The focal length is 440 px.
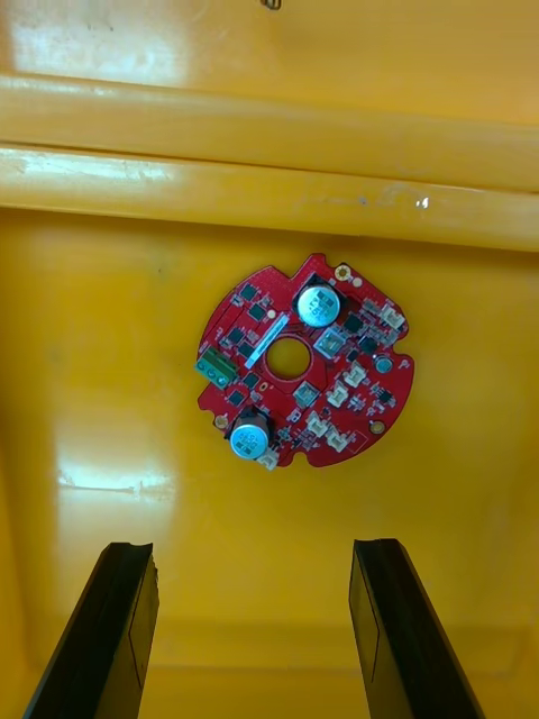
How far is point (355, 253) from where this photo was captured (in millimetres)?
181

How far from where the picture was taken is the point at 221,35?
0.503ft

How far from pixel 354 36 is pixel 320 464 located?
0.17m

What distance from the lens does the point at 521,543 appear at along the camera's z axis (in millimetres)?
242

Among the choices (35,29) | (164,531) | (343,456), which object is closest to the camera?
(35,29)

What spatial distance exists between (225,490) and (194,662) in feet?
0.43

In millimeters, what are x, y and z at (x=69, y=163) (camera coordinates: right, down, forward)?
(-47, -46, 109)

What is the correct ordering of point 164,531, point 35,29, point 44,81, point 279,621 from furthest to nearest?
point 279,621 > point 164,531 > point 35,29 > point 44,81

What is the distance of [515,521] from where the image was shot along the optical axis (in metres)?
0.24

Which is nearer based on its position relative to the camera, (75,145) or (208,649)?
(75,145)

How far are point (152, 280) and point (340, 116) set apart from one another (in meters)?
0.10

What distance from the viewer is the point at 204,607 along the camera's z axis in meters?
0.25

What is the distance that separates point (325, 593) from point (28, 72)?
0.28m

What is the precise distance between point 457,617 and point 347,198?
0.27 m

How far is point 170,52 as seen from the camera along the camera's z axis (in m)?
0.15

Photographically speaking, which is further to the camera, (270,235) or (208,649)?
(208,649)

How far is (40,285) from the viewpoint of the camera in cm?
18.2

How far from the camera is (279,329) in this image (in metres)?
0.18

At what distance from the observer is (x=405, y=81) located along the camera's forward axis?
0.525 feet

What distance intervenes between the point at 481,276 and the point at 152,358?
5.74 inches

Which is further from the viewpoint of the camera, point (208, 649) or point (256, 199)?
point (208, 649)

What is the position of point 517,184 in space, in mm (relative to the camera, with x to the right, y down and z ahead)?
(67, -43, 114)

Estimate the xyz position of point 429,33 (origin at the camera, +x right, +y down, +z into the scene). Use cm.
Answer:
(6.1, -11.2, 15.5)
